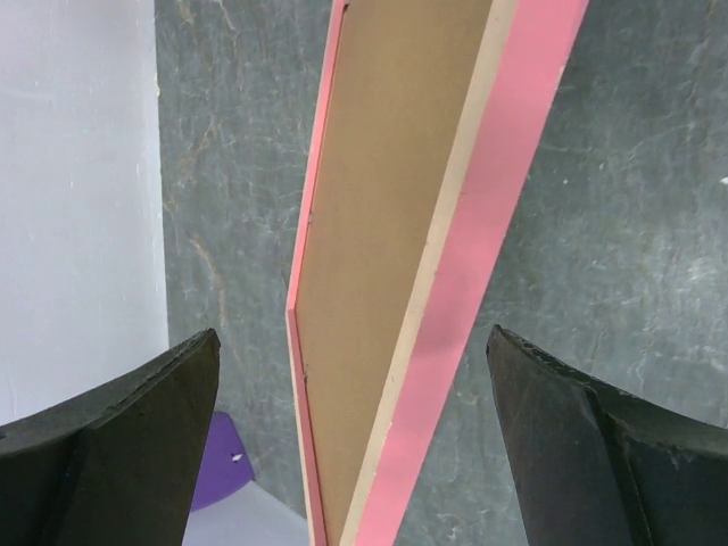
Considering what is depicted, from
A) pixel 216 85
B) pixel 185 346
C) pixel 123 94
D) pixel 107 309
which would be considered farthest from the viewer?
pixel 107 309

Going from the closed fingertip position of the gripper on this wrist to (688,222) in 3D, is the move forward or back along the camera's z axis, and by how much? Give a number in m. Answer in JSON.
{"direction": "forward", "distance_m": 0.178}

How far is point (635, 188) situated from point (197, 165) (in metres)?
0.464

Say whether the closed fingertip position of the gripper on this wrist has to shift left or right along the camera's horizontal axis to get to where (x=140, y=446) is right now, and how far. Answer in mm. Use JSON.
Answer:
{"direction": "left", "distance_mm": 39}

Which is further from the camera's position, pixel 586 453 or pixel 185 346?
pixel 185 346

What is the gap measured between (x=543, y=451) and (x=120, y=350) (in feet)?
2.312

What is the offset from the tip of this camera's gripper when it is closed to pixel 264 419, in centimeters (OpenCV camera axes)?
(-13.0, 17.6, 50.6)

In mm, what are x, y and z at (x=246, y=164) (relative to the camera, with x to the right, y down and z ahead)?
(-129, -119, 540)

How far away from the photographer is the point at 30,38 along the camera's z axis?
48.8 centimetres

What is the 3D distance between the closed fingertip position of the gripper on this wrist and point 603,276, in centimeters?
28.4

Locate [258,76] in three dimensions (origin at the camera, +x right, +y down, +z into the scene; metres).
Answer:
(-0.106, -0.198, 0.496)

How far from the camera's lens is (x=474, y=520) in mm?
504

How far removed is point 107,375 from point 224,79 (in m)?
0.441

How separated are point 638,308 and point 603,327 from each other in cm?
2.9

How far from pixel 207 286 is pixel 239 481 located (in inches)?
11.11

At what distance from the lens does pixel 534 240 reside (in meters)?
0.389

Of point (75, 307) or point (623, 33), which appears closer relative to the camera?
point (623, 33)

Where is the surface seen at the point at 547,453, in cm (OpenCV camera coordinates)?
(3.8, 3.7, 10.1)

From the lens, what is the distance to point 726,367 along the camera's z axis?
33.9 cm

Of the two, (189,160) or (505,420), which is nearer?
(505,420)

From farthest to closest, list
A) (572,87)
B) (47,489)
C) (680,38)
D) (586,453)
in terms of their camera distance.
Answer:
(572,87) → (680,38) → (586,453) → (47,489)

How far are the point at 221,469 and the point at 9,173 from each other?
44.4 centimetres

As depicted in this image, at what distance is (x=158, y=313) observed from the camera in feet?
2.358

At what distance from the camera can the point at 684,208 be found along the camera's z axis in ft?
1.071

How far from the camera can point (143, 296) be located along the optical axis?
0.692 metres

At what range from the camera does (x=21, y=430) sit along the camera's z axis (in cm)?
7.5

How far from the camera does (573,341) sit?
0.394m
